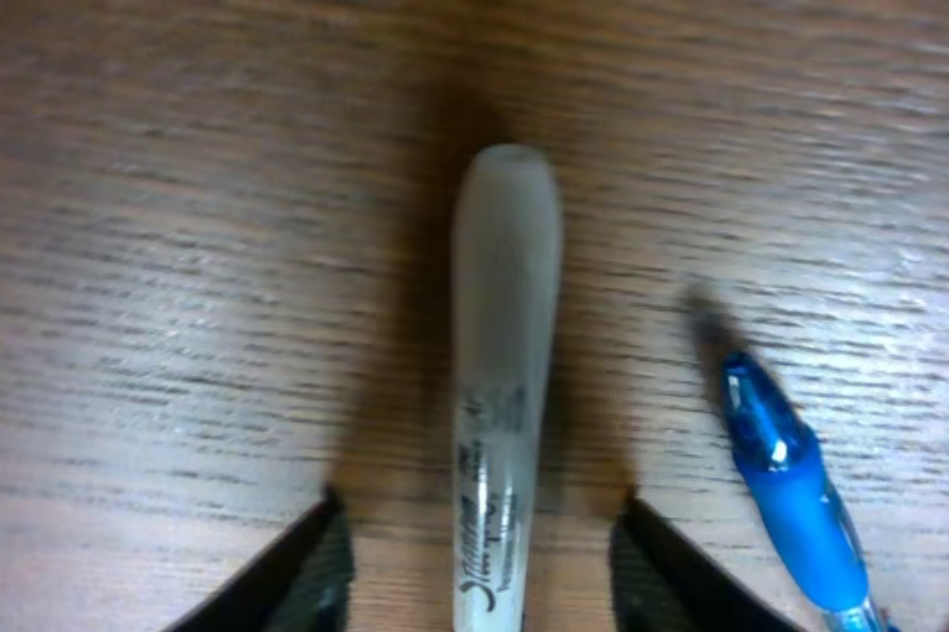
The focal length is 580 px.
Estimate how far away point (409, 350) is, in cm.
7.6
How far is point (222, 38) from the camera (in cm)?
5.4
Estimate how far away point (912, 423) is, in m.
0.08
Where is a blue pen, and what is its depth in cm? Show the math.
Position in the image: (779, 462)
Opposite edges: (764, 520), (834, 490)
Apparent size = √((834 − 764)² + (520 − 490)²) = 76 px
Actual size ≈ 1.0 cm
Depth = focal length × actual size / apparent size = 580 × 1.0 / 76 = 7.6 cm
